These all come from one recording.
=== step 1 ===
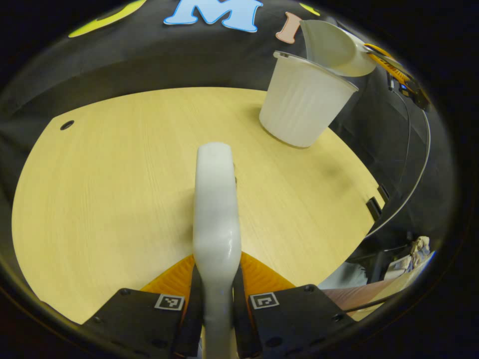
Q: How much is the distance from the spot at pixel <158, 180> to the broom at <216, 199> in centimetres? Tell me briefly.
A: roughly 18.7 cm
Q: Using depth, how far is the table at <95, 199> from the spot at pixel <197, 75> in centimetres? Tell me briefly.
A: Best guess: 58.8 cm.
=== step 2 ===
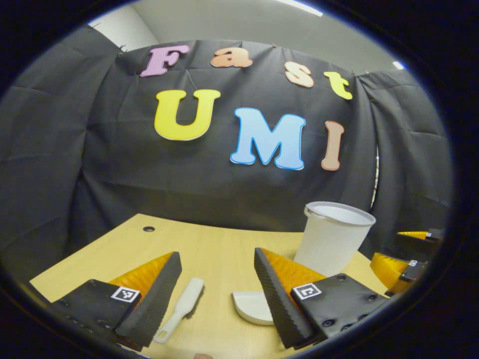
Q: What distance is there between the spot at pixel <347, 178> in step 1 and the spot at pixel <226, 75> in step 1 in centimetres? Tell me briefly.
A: Roughly 63.4 cm in a straight line.
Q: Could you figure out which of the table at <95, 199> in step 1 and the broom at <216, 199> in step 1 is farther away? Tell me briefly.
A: the table
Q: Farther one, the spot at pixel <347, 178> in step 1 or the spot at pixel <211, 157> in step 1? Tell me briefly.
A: The spot at pixel <347, 178> in step 1, it's more distant.
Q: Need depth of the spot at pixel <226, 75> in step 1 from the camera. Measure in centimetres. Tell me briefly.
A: The camera is 53.3 cm from the spot at pixel <226, 75> in step 1.
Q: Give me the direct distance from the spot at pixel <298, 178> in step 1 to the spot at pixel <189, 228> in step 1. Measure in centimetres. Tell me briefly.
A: It comes to 27.0 cm.
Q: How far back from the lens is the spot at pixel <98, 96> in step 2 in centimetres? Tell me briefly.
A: Close to 50.1 cm.
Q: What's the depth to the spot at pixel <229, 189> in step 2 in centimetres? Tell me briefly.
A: Somewhere near 63.3 cm.
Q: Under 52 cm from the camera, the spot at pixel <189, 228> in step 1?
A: Yep.
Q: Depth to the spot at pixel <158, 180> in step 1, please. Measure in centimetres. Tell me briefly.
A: I'd say 26.0 cm.
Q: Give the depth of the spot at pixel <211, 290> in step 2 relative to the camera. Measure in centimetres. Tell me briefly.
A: Approximately 30.2 cm.
